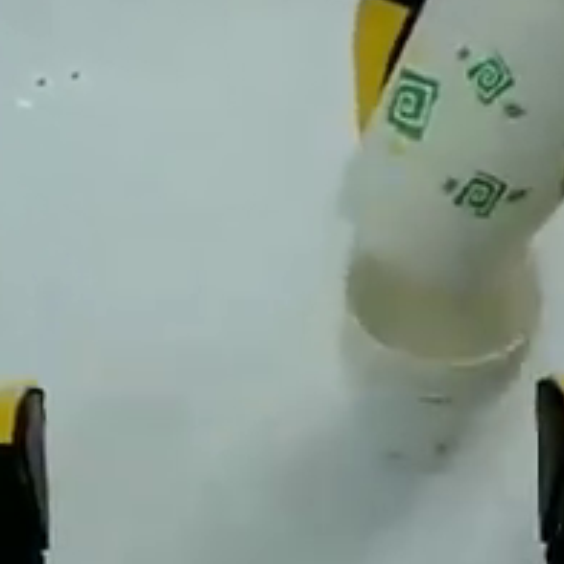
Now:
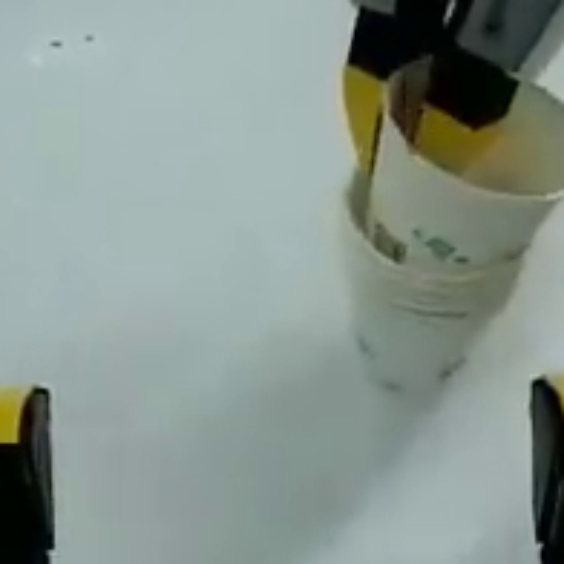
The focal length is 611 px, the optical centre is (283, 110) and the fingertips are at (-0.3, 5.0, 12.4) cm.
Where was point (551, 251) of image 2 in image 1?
[558, 268]
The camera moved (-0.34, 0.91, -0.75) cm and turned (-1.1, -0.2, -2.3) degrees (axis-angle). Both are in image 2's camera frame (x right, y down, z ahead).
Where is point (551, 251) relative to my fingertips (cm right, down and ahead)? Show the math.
Same point in image 1: (558, 268)
Lens distortion: too large to triangulate
Depth: about 33.5 cm
Right of the camera: about 16.1 cm
Down from the camera: about 8.5 cm
From the fingertips = (right, down, depth) - fingertips = (16.1, 8.5, 33.5) - (-0.3, 5.0, 12.4) = (16.4, 3.5, 21.1) cm
Is that point where the fingertips would close? no
